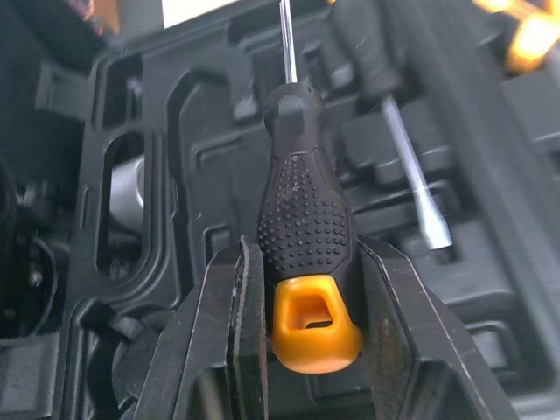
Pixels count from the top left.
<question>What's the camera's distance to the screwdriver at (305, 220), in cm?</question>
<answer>Around 8.4 centimetres.</answer>
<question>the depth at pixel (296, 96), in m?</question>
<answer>0.106 metres.</answer>
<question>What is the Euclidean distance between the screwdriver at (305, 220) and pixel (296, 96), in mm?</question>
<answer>Best guess: 43 millimetres.</answer>
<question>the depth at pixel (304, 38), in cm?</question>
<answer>Approximately 18.4 centimetres.</answer>
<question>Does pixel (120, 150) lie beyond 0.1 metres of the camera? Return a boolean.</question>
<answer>True</answer>
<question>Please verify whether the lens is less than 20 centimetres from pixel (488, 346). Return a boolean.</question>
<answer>True</answer>
